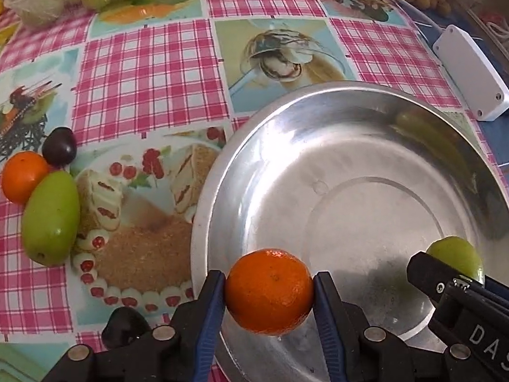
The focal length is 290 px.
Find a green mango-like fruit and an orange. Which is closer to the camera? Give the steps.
Green mango-like fruit: pixel (51, 211), depth: about 12.5 cm
Orange: pixel (269, 286), depth: about 10.2 cm
Compare the depths: 10.2 < 12.5
Closer: orange
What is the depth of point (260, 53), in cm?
22.2
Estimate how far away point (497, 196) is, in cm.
17.3
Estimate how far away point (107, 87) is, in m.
0.191
